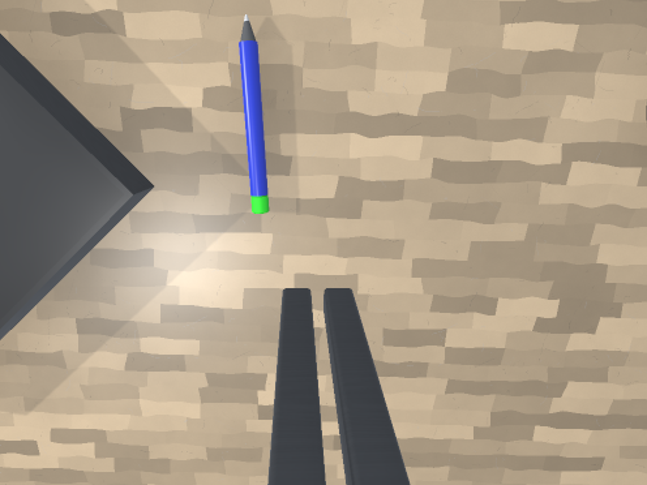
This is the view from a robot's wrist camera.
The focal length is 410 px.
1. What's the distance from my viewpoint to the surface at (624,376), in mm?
Depth: 363 mm.
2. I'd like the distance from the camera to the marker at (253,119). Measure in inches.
About 10.9 in.
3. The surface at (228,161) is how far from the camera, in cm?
About 29.7 cm.
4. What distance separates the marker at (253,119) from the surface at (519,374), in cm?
They're about 30.3 cm apart.
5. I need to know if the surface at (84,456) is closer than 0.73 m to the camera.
yes
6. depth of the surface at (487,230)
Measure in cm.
The surface at (487,230) sits about 32.1 cm away.
